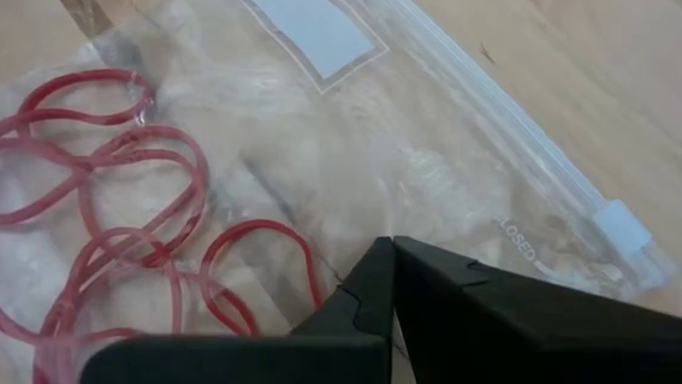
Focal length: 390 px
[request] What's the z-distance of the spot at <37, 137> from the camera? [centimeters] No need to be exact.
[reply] 11 cm.
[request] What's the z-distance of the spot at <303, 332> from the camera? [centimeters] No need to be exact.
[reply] 6 cm.
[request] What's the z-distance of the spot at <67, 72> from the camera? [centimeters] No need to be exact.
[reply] 12 cm.
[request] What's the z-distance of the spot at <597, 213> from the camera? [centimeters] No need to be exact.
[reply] 11 cm.
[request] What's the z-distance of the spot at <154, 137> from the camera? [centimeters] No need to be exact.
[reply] 11 cm.
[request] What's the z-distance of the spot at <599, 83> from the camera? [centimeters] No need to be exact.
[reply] 12 cm.
